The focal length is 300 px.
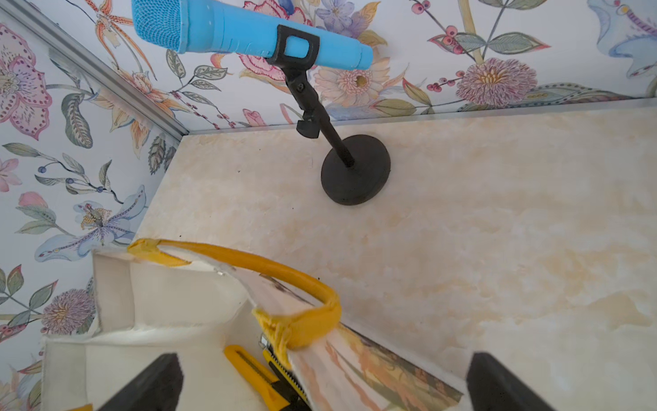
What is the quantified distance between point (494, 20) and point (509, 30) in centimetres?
2.1

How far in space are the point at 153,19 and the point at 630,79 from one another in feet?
1.574

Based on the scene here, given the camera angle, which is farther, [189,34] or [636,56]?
[636,56]

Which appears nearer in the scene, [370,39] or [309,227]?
[370,39]

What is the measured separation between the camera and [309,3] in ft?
1.200

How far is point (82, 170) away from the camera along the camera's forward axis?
62.1cm

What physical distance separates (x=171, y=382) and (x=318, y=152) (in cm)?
45.7

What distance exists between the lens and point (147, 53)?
54.3 cm

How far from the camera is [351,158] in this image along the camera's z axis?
443mm

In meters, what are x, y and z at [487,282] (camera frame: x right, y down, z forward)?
(0.174, 0.079, 0.331)

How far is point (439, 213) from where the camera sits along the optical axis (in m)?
0.386

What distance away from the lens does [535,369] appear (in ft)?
0.931

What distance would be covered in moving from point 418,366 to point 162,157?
29.01 inches

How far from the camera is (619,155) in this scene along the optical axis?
0.324 m

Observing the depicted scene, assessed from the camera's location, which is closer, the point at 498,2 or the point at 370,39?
the point at 498,2

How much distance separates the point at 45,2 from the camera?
19.76 inches

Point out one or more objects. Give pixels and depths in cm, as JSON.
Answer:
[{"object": "blue microphone", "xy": [238, 27], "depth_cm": 25.3}]

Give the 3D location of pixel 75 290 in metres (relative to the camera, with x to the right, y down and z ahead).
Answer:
(-0.542, 0.169, 0.628)
